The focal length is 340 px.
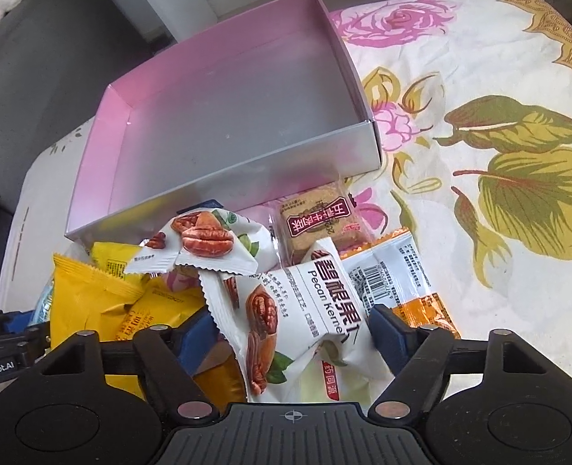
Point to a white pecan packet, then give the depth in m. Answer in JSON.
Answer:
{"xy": [295, 315], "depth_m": 0.128}

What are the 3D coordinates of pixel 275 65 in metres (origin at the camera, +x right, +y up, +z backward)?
(-0.011, 0.157, -0.289)

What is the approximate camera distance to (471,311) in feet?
0.521

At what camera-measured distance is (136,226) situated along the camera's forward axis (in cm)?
23.3

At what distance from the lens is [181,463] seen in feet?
0.139

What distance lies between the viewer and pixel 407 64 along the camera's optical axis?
9.44 inches

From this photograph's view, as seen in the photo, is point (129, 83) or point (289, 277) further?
point (129, 83)

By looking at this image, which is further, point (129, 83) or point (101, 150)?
point (129, 83)

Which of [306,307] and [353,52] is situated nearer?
[306,307]

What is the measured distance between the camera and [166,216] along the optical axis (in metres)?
0.225

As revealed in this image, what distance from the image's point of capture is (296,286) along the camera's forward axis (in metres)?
0.134

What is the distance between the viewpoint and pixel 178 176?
10.72 inches

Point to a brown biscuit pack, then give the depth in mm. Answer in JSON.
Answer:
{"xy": [322, 220], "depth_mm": 189}

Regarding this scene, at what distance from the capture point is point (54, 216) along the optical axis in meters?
0.337

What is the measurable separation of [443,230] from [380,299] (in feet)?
0.187

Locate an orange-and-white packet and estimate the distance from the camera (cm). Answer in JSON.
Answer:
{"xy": [403, 275], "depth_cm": 16.9}

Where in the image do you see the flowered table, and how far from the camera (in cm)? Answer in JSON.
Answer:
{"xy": [521, 107], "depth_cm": 19.0}

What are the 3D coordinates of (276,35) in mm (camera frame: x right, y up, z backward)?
(-11, 200, -301)

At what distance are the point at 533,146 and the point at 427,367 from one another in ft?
0.636

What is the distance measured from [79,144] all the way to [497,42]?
48.8 cm

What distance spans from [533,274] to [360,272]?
0.337 feet
